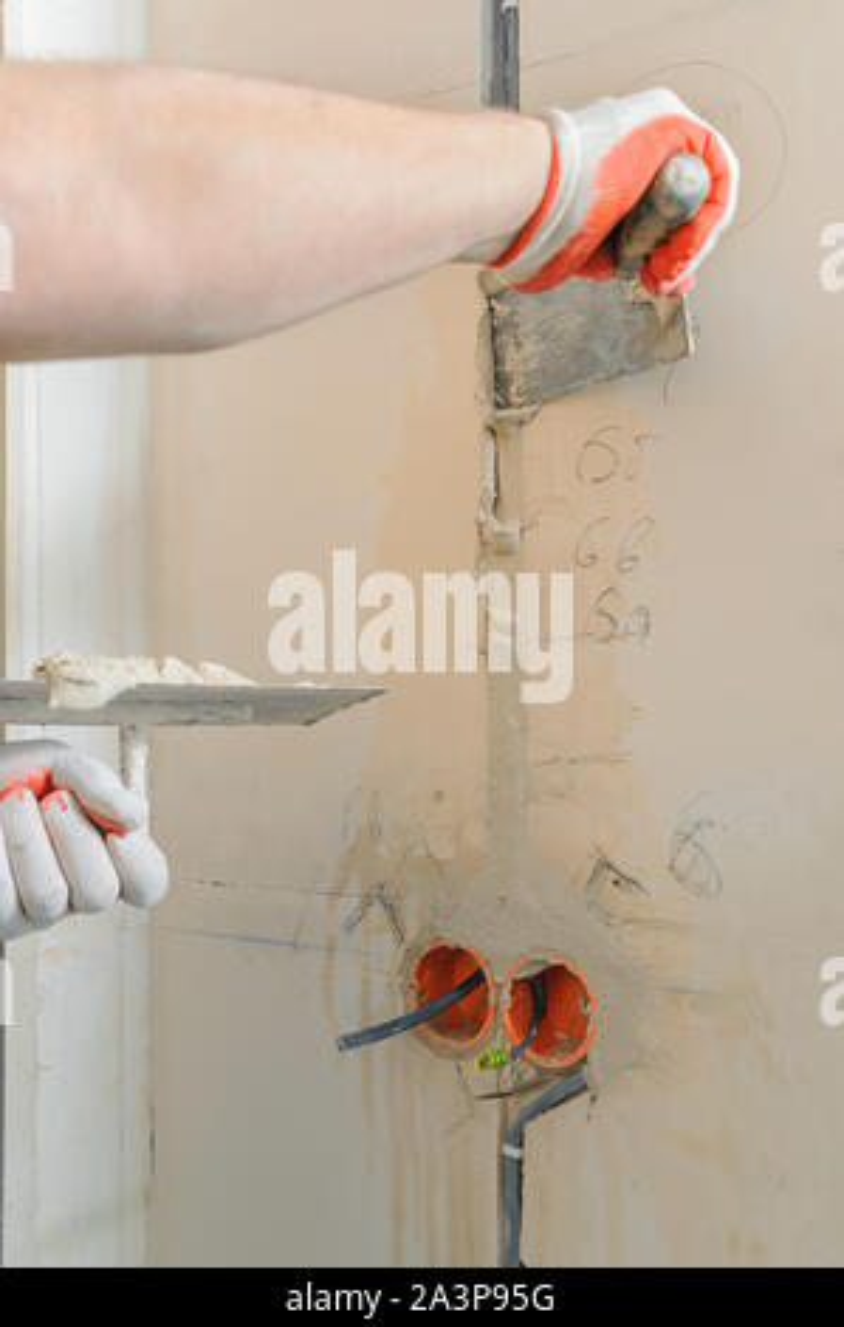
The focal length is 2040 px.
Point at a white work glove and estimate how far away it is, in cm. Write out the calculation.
Location: (613, 190)
Edges: (503, 278), (709, 125)
Apparent span = √((709 - 503)² + (278 - 125)²) = 257 px
True span ≈ 13.4 cm
Depth = focal length × true span / apparent span = 2040 × 13.4 / 257 = 106.4 cm
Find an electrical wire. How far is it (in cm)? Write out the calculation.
Location: (517, 1159)
Edges: (503, 1263), (554, 1082)
Apparent span = √((554 - 503)² + (1263 - 1082)²) = 188 px
True span ≈ 11.3 cm
Depth = focal length × true span / apparent span = 2040 × 11.3 / 188 = 122.6 cm
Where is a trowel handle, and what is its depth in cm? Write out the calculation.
Location: (661, 210)
Edges: (619, 272), (698, 159)
Apparent span = √((698 - 619)² + (272 - 159)²) = 138 px
True span ≈ 7.3 cm
Depth = focal length × true span / apparent span = 2040 × 7.3 / 138 = 107.9 cm
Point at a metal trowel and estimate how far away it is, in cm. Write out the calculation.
Location: (599, 309)
Edges: (498, 407), (709, 182)
Apparent span = √((709 - 498)² + (407 - 182)²) = 308 px
True span ≈ 18.5 cm
Depth = focal length × true span / apparent span = 2040 × 18.5 / 308 = 122.5 cm
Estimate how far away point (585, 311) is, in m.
1.224
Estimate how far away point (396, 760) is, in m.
1.333
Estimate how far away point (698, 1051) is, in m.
1.166
